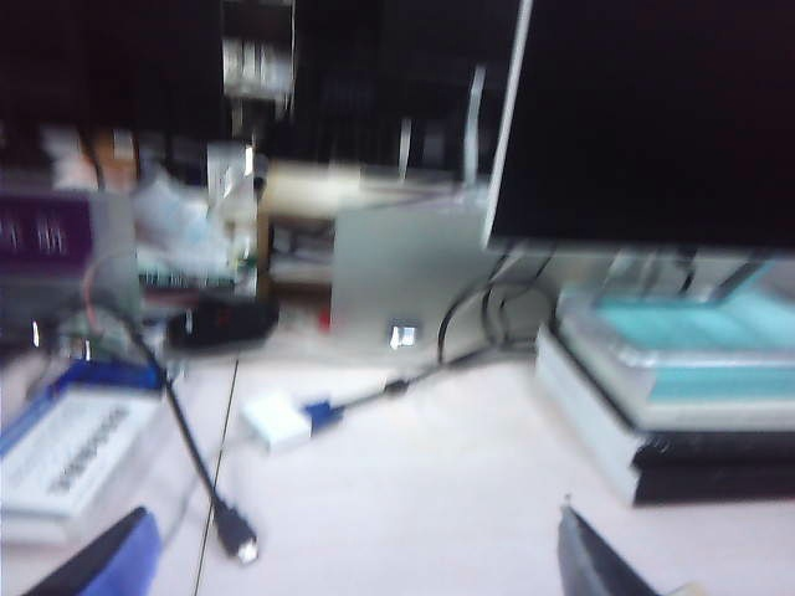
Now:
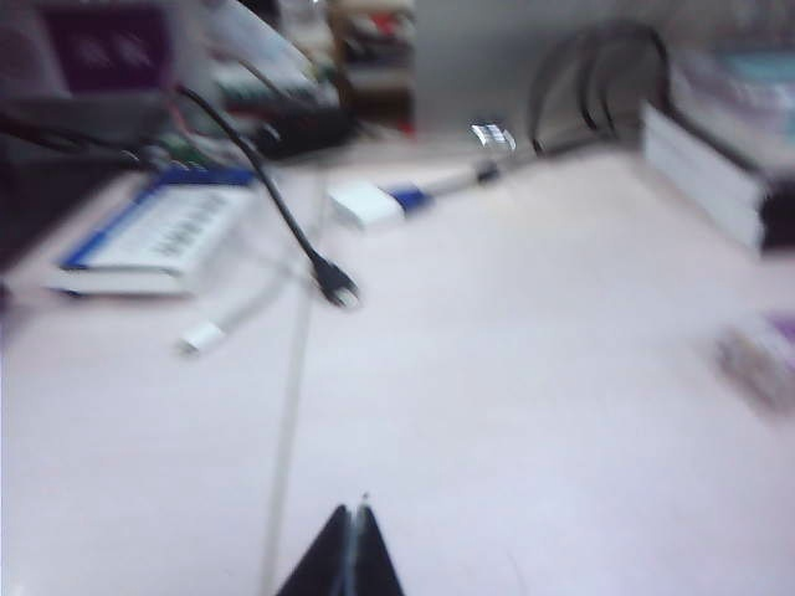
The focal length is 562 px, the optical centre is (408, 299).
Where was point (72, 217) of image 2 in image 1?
out of view
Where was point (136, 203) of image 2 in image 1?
[30, 408]
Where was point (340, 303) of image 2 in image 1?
[238, 558]
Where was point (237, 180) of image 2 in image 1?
[141, 381]
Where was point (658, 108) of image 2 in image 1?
[549, 328]
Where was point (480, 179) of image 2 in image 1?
[388, 388]
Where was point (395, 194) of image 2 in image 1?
[305, 405]
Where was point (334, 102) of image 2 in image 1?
[252, 292]
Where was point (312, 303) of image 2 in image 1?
[207, 550]
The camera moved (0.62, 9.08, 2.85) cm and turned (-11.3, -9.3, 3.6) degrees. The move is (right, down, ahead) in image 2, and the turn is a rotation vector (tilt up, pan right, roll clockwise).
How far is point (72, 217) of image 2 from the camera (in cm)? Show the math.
In image 1: out of view, so can't triangulate
Estimated depth ≈ 50.9 cm
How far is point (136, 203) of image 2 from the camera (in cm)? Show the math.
In image 1: (30, 408)
Lens distortion: small
Corrected for the turn = (30, 408) rotated by (11.3, 9.3, -3.6) degrees = (160, 310)
Parallax in y = 310 − 203 = 107 px
Pixels from centre = 310 − 299 = 11 px
Depth = (focal length × move down − pixels from centre × move ahead) / parallax = (562 × 9.08 − 11 × 2.85) / 107 = (5102.96 − 31.35) / 107 = 5071.61 / 107 = 47.4 cm
